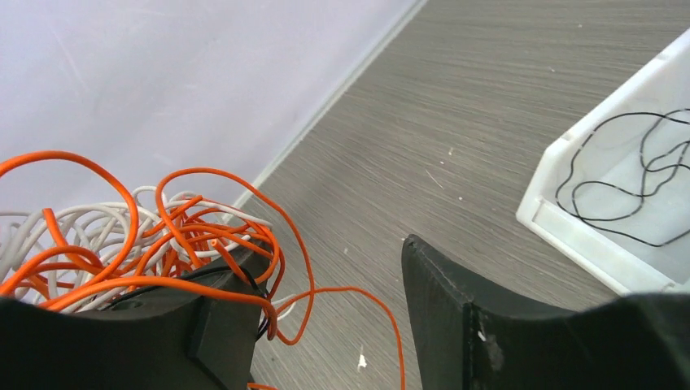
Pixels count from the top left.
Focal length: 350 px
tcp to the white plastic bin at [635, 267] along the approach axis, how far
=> Estimated 28 mm.
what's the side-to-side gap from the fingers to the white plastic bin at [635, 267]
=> Approximately 194 mm to the right.
